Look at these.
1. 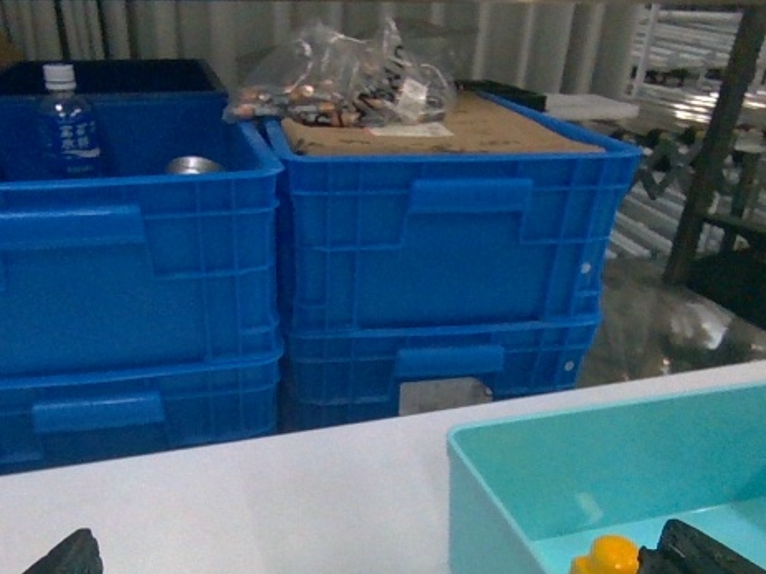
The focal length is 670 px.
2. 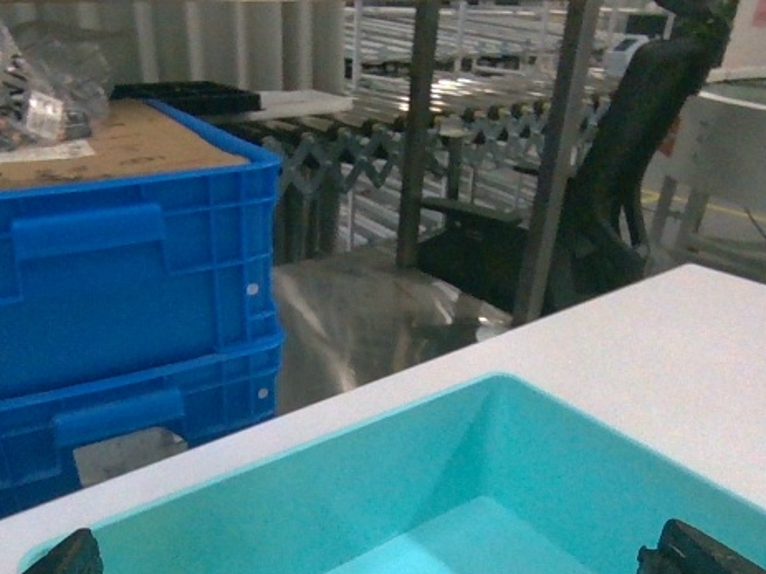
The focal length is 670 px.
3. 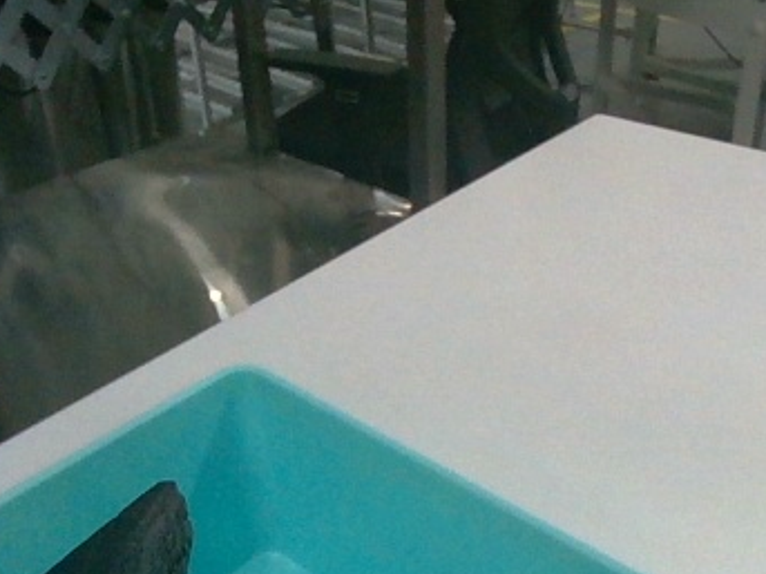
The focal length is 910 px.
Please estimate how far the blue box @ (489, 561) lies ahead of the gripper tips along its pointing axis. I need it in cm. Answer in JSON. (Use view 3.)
{"value_cm": 15.0}
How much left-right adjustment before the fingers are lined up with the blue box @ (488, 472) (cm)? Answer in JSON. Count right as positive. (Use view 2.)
{"right_cm": 11.1}
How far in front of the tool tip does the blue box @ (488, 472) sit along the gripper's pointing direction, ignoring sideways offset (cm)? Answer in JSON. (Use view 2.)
{"value_cm": 30.0}
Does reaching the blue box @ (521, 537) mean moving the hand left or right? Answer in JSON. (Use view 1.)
{"value": "right"}
